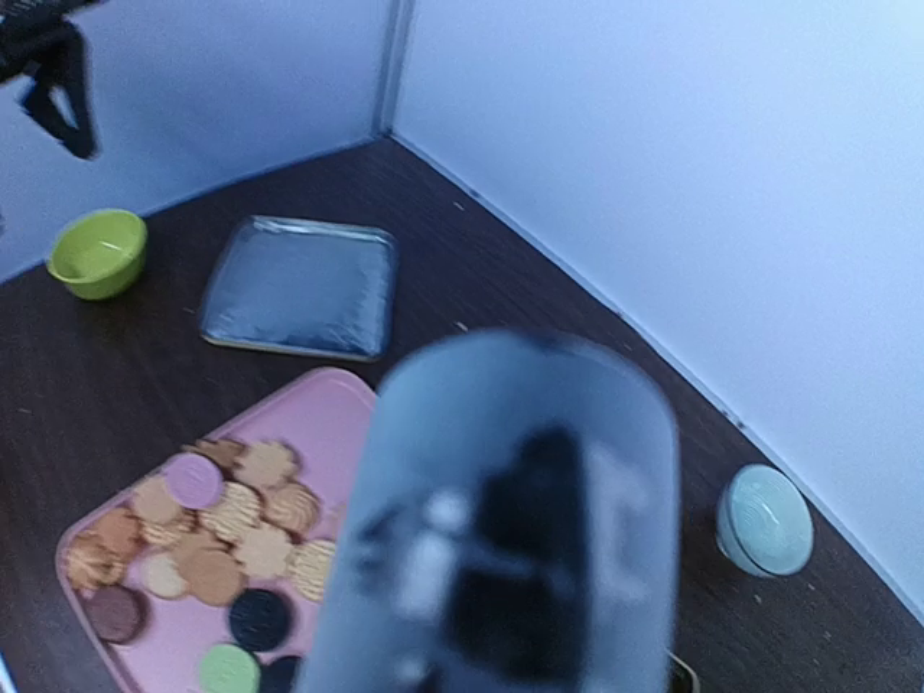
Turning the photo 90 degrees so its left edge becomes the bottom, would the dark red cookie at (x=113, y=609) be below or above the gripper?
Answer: below
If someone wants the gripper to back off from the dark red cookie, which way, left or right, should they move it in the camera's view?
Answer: right
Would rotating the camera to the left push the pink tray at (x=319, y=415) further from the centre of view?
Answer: no
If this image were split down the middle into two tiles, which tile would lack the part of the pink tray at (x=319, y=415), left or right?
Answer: right
